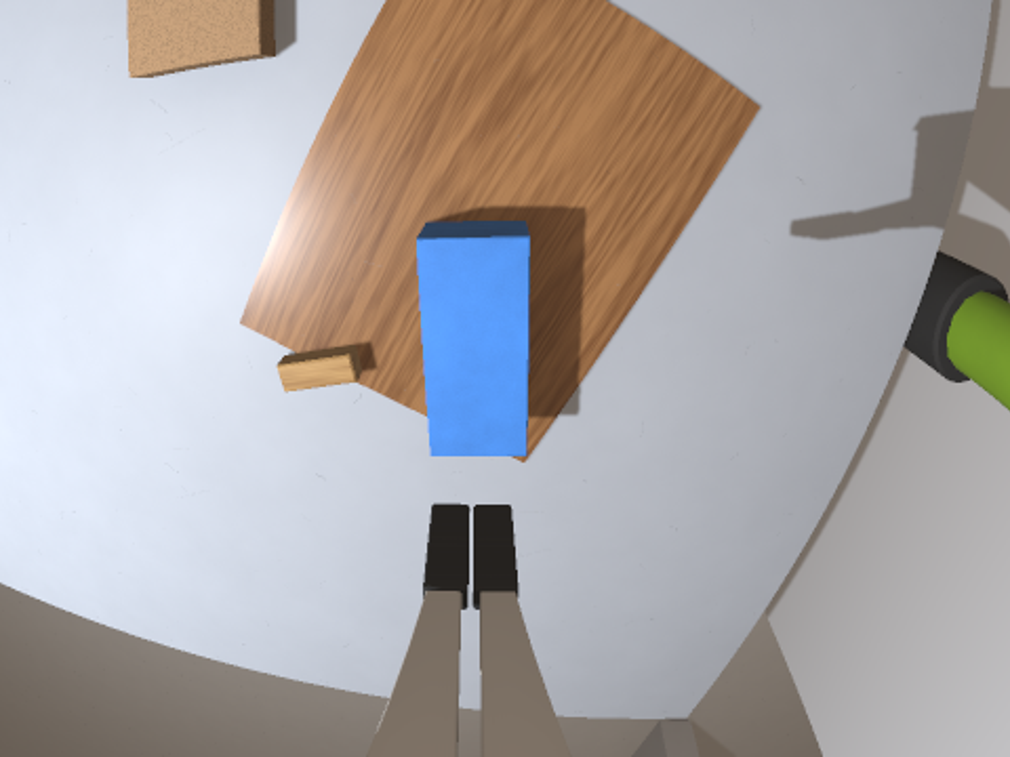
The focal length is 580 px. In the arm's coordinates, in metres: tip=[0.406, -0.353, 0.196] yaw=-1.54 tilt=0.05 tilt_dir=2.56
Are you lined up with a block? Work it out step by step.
Block: pixel (476, 335)
Going straight down, the gripper lands at: (484, 305)
Gap right in the image ≈ -0.004 m
Gap up in the image ≈ -0.017 m
Image right, in the arm's axes = (cos(yaw), sin(yaw)) = (cos(-1.54), sin(-1.54)) = (0.031, -1.000)
Image up, in the arm's axes = (-sin(yaw), cos(yaw)) = (1.000, 0.031)
Move = gap right × image right + gap up × image up = -0.004 × (0.031, -1.000) + (-0.017) × (1.000, 0.031) = (-0.017, 0.003) m
Goal = tip + move = (0.406, -0.353) + (-0.017, 0.003) = (0.389, -0.350) m
Length of the move = √((-0.017)² + 0.003²) = 0.017 m
Lined up (within 0.02 m)? 0.017 < 0.02, so yes
